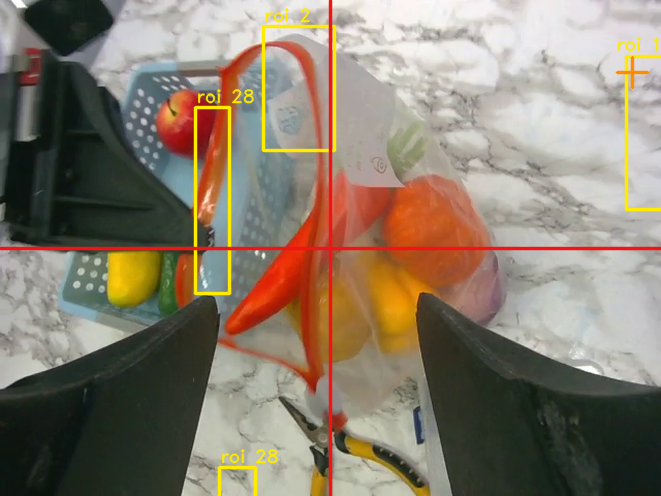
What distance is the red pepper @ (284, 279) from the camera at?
The red pepper @ (284, 279) sits about 23.8 cm away.
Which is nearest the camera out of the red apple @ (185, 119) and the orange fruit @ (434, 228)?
The orange fruit, by the look of it.
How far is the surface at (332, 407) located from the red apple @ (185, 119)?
Around 38.9 cm.
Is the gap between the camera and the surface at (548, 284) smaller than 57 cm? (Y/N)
Y
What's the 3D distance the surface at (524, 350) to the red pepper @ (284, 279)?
16.3 cm or so.
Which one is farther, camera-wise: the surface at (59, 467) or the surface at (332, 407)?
The surface at (332, 407) is the more distant one.
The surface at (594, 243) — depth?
Approximately 34.7 cm.
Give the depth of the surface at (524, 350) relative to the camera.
Around 9.2 cm.
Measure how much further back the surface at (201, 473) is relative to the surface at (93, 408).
34.9 cm more distance.
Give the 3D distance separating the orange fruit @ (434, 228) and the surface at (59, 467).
It comes to 23.4 cm.
